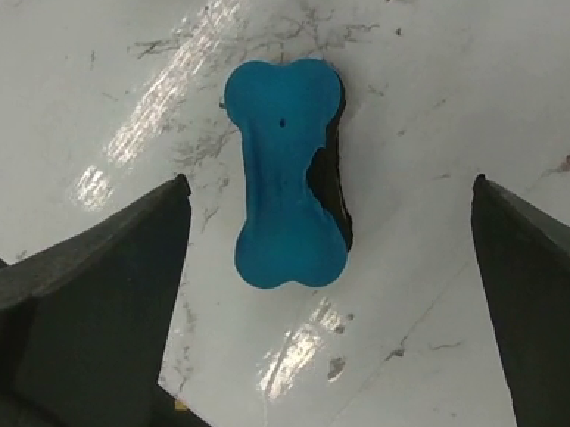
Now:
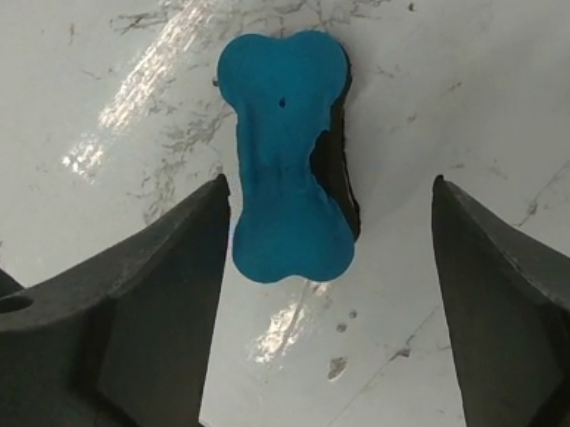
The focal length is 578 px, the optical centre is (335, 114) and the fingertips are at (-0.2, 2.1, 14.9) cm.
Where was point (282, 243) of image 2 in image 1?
[281, 252]
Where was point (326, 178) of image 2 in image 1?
[321, 192]
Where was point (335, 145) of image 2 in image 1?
[330, 161]
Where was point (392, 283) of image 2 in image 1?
[384, 288]
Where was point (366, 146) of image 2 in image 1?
[358, 160]
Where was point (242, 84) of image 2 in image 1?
[246, 106]
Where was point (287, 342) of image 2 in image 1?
[290, 345]
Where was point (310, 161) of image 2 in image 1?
[307, 176]
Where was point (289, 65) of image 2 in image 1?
[288, 89]
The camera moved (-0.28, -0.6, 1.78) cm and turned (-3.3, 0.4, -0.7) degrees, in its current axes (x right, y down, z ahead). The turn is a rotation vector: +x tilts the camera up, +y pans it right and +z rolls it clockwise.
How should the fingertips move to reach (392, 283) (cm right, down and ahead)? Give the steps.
Match in image 1: (384, 288)
Lens distortion: small
Corrected for the turn = (384, 288) rotated by (3.3, -0.4, 0.7) degrees = (377, 253)
Parallax in y = 253 - 283 = -30 px
Pixels from centre = 253 - 114 = 139 px
Depth = (focal length * move down - pixels from centre * move ahead) / parallax = (578 * (-0.6) - 139 * 1.78) / (-30) = (-346.8 - 247.42) / (-30) = -594.22 / (-30) = 19.8 cm
Right of the camera = (x - centre x) * depth / focal length = (392 - 335) * 19.8 / 578 = 2.0 cm
Down from the camera = (y - centre y) * depth / focal length = (283 - 114) * 19.8 / 578 = 5.8 cm
From the fingertips = (right, down, depth) - fingertips = (2.0, 5.8, 19.8) - (-0.2, 2.1, 14.9) = (2.2, 3.7, 4.9) cm
Between the fingers? no
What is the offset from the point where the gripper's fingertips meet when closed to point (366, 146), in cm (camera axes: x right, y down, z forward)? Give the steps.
Match in image 1: (358, 160)
Lens distortion: small
Corrected for the turn = (358, 160) rotated by (3.3, -0.4, 0.7) degrees = (354, 127)
Parallax in y = 127 - 146 = -19 px
Pixels from centre = 127 - 114 = 13 px
Depth = (focal length * move down - pixels from centre * move ahead) / parallax = (578 * (-0.6) - 13 * 1.78) / (-19) = (-346.8 - 23.14) / (-19) = -369.94 / (-19) = 19.5 cm
Right of the camera = (x - centre x) * depth / focal length = (366 - 335) * 19.5 / 578 = 1.0 cm
Down from the camera = (y - centre y) * depth / focal length = (146 - 114) * 19.5 / 578 = 1.1 cm
From the fingertips = (right, down, depth) - fingertips = (1.0, 1.1, 19.5) - (-0.2, 2.1, 14.9) = (1.2, -1.0, 4.6) cm
Between the fingers? no
